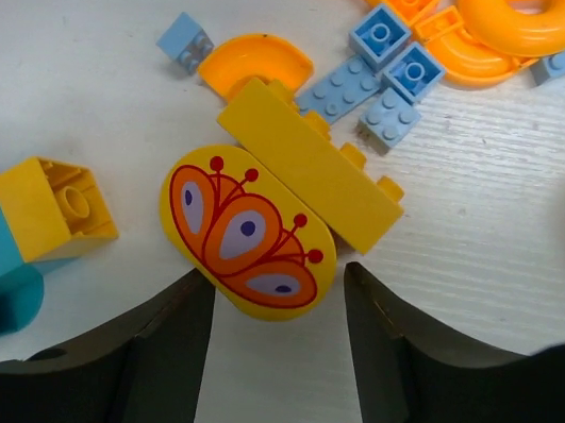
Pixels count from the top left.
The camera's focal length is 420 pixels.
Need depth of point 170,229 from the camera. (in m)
0.135 metres
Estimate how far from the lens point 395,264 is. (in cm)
15.6 centimetres
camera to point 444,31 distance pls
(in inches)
5.8 inches
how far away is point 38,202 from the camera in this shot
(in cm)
14.3 centimetres
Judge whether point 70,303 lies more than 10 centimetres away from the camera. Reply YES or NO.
YES
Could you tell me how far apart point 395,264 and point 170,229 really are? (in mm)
82 millimetres
